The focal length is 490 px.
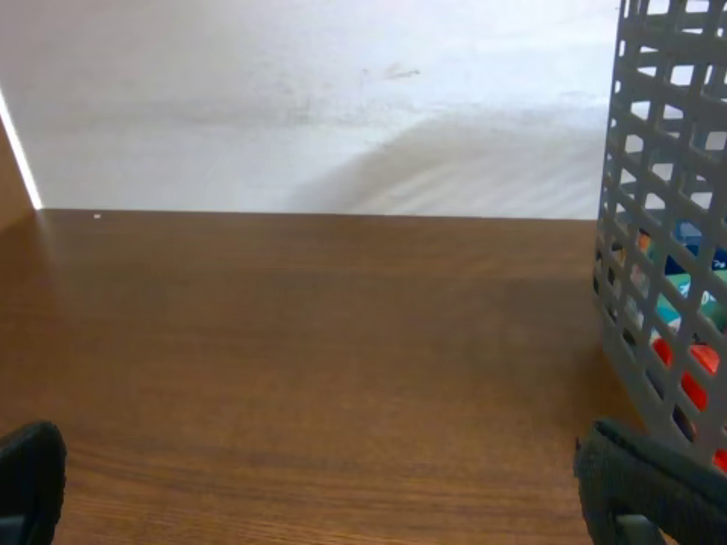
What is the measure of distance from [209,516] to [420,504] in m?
0.117

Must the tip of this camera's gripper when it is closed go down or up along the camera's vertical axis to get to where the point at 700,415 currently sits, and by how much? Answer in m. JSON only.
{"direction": "down", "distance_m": 0.034}

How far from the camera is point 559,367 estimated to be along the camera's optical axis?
1.228 feet

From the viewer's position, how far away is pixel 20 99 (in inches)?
24.35

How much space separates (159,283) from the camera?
49.5 centimetres

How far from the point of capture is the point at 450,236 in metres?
0.572

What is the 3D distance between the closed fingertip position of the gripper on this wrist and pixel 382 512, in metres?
0.202

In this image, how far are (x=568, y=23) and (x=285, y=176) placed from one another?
0.356 metres

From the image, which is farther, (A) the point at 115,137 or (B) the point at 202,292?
(A) the point at 115,137

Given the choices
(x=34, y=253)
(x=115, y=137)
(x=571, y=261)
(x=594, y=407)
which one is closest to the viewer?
(x=594, y=407)

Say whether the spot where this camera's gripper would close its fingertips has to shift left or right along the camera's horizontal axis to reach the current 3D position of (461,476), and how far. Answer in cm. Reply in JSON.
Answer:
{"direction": "right", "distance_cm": 6.3}

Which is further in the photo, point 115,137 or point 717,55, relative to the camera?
point 115,137

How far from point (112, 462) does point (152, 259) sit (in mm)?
286

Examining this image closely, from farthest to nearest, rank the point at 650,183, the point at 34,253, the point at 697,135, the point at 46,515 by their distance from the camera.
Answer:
1. the point at 34,253
2. the point at 650,183
3. the point at 697,135
4. the point at 46,515

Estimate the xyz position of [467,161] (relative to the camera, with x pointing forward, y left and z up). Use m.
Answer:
(0.590, -0.122, 0.132)

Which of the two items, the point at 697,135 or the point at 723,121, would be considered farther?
the point at 697,135

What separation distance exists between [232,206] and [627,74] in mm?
488

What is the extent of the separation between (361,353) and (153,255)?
29.9 centimetres

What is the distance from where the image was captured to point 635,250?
313 millimetres

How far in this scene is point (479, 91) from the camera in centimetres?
55.1

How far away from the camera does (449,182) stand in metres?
0.605

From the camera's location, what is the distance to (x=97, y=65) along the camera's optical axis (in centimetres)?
58.7

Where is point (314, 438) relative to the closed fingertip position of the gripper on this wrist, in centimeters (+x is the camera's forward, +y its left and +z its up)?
(22.2, 2.6, -7.3)

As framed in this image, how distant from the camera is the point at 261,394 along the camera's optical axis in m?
0.352

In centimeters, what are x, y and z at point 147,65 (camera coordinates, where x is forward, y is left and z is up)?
(58.0, 26.2, 25.0)

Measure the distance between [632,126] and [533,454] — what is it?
20.8cm

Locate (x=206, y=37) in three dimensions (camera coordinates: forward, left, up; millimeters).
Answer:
(557, 182, 272)
